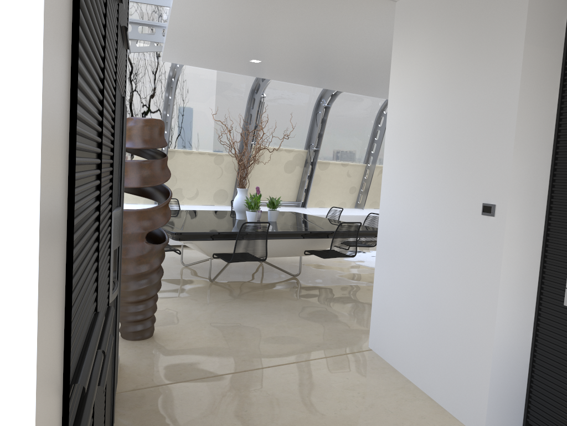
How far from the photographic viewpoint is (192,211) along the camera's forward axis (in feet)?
24.9

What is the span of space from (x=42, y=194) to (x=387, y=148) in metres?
3.63

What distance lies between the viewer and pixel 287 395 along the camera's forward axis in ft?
10.6

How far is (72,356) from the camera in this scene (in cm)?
100

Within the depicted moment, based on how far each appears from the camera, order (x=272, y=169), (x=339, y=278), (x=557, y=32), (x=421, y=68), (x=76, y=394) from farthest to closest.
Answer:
1. (x=272, y=169)
2. (x=339, y=278)
3. (x=421, y=68)
4. (x=557, y=32)
5. (x=76, y=394)

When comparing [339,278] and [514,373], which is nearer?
[514,373]

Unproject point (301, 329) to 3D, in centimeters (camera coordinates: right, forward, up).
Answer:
(17, 464, -110)

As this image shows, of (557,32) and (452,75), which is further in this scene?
(452,75)

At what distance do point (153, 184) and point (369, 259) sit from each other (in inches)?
217

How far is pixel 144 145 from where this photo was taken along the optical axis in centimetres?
388

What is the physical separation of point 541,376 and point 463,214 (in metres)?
1.03

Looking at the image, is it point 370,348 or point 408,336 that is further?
point 370,348

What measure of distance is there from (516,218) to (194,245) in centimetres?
400

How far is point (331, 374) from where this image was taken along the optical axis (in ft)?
11.9

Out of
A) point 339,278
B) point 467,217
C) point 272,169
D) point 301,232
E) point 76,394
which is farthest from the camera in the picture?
point 272,169

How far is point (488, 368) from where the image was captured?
2823mm

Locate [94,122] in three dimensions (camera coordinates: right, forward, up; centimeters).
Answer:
(-51, 134, 25)

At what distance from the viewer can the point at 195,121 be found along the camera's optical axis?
8.74 m

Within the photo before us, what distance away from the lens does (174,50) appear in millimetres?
6206

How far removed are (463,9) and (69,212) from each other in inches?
120

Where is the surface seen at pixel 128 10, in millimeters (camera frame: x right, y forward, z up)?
(-936, 2959, 1219)

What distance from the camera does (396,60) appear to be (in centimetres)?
398

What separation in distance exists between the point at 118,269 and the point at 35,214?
194cm
